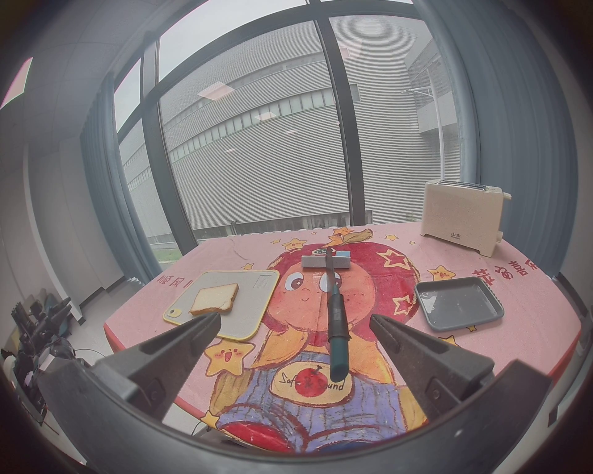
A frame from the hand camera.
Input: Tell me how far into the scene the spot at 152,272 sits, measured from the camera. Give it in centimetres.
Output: Around 144.9 cm.
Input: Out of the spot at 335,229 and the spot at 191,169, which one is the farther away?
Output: It's the spot at 191,169.
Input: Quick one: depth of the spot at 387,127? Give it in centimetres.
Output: The depth is 67.1 cm.
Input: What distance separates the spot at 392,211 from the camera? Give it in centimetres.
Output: That's 85.8 cm.
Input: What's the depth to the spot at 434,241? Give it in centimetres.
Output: Looks like 37.3 cm.
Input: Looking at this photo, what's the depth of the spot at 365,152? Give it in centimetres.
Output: The camera is 75.9 cm from the spot at 365,152.
